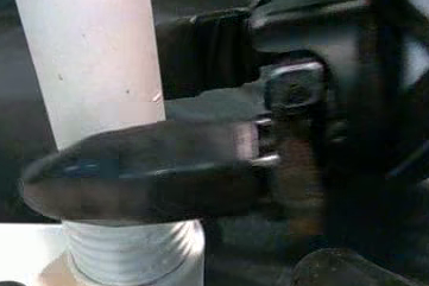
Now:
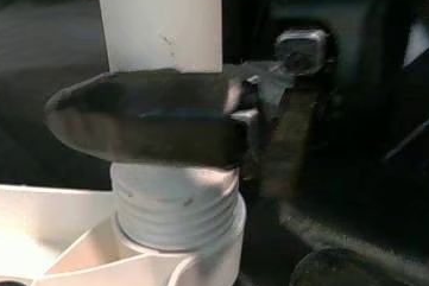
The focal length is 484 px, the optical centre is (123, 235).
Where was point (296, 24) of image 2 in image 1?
moved
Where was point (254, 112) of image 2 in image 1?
moved
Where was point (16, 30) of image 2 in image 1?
out of view
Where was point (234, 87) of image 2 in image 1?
moved
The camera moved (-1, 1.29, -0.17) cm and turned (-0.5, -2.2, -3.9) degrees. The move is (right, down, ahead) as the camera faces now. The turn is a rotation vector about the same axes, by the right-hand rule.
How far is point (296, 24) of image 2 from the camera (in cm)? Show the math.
Match in image 1: it moved, so can't triangulate
Depth ≈ 13.3 cm
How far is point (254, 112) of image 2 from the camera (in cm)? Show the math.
Match in image 1: it moved, so can't triangulate
Depth ≈ 11.4 cm
